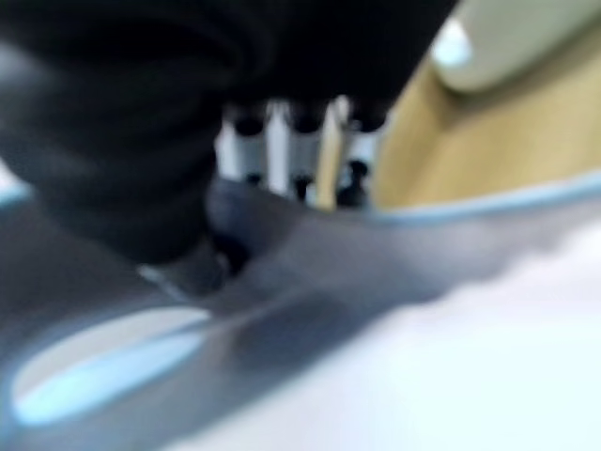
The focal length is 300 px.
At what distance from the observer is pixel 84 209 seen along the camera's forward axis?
6.4 cm

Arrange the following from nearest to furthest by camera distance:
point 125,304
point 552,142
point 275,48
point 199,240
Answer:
point 275,48, point 199,240, point 125,304, point 552,142

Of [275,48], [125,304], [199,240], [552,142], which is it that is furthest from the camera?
[552,142]

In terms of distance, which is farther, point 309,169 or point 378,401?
point 309,169

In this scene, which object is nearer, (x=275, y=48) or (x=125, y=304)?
(x=275, y=48)

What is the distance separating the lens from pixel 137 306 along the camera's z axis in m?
0.111

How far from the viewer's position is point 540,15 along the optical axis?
0.670 feet

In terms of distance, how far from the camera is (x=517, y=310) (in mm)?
94

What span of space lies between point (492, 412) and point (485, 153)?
0.677ft

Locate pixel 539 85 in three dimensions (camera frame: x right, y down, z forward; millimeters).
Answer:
(183, -112, 213)

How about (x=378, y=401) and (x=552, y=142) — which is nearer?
(x=378, y=401)

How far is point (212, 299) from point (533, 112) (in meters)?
0.250

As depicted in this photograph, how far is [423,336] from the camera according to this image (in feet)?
0.317

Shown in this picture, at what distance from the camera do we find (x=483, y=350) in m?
0.091

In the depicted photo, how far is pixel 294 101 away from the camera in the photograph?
0.292 ft

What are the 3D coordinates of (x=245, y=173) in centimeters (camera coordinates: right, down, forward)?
(-1.7, -2.8, 12.5)

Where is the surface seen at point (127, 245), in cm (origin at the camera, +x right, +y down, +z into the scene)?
(-3.9, 0.1, 7.4)

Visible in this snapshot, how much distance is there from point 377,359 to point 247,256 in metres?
0.057

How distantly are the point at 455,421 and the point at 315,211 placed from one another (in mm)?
75

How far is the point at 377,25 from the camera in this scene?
0.217 feet

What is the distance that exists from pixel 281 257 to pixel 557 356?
91mm

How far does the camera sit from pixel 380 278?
0.350 ft

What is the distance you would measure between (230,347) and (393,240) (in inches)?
2.75
